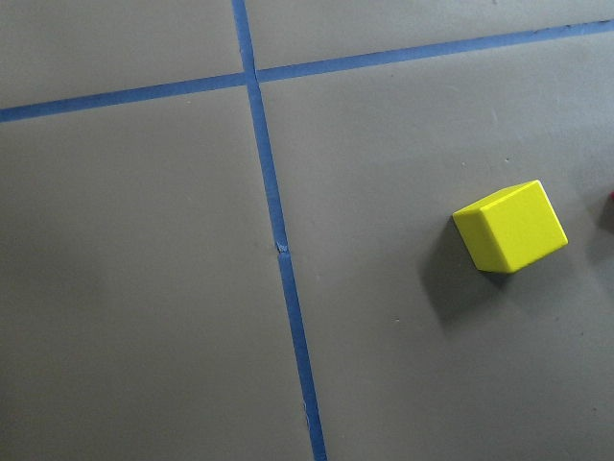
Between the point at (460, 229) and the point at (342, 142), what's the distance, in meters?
approximately 0.113 meters
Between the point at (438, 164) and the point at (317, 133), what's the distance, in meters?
approximately 0.099 meters
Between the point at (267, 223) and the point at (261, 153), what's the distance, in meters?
approximately 0.054 meters
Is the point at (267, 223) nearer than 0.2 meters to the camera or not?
no
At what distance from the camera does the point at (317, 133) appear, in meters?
approximately 0.345 meters
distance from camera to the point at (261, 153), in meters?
approximately 0.341 meters
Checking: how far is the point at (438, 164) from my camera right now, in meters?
approximately 0.352 meters
